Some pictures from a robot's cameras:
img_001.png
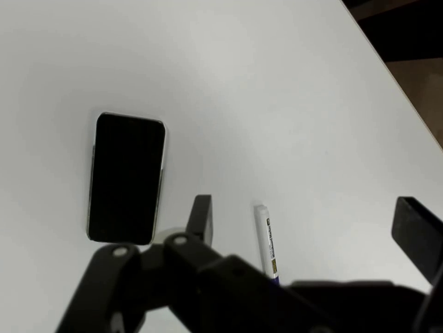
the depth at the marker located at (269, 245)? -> That's 0.423 m.
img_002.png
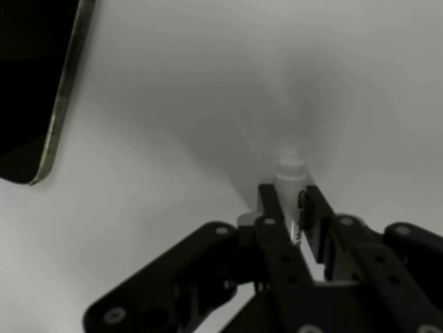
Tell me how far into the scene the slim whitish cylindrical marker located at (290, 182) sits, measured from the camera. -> It's 0.159 m away.
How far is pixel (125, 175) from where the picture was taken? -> Roughly 0.171 m from the viewpoint.
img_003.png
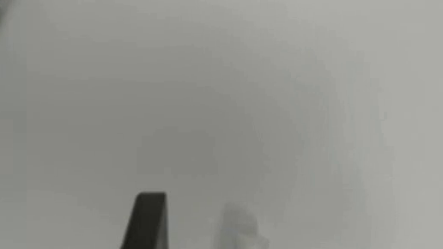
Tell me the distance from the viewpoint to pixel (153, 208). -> 0.145 m, roughly.
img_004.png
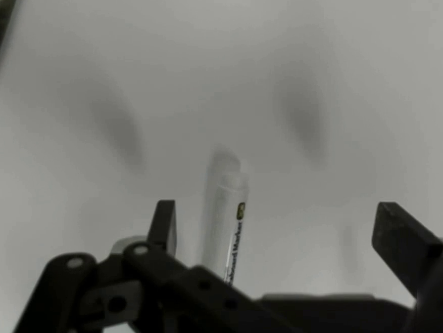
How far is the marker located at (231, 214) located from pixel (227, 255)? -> Looks like 0.024 m.
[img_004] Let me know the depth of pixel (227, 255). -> Looks like 0.196 m.
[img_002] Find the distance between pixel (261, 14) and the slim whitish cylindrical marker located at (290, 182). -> Roughly 0.075 m.
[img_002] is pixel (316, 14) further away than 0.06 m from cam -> yes
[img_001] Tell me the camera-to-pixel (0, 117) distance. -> About 0.360 m.
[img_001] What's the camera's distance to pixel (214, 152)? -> 0.391 m.
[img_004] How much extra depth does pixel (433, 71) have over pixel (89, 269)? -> Roughly 0.079 m farther from the camera.
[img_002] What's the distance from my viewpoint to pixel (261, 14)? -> Around 0.144 m.
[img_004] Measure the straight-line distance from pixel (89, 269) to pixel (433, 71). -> It comes to 0.177 m.
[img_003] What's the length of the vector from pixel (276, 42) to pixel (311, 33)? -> About 0.014 m, straight-line.
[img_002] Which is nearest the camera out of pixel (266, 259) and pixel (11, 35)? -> The closer one is pixel (266, 259).
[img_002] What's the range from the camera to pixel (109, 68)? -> Maybe 0.154 m.
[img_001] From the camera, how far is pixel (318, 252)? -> It's roughly 0.438 m from the lens.
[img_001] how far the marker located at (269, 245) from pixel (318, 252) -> They're about 0.071 m apart.
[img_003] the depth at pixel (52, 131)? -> 0.235 m.
